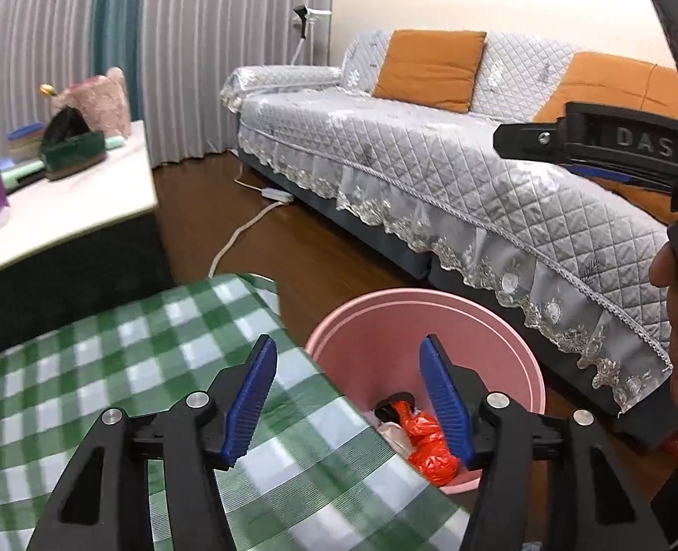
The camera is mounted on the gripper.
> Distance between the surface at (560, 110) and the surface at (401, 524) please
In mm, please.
About 702 millimeters
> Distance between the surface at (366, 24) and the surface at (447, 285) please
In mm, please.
About 1832 millimeters
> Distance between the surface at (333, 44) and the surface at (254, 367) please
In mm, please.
About 2479 millimeters
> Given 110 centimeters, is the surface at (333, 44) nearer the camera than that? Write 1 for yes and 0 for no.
0
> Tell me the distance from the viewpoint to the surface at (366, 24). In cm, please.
About 150.7 centimeters
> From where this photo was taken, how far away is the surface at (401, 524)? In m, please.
About 0.140 meters
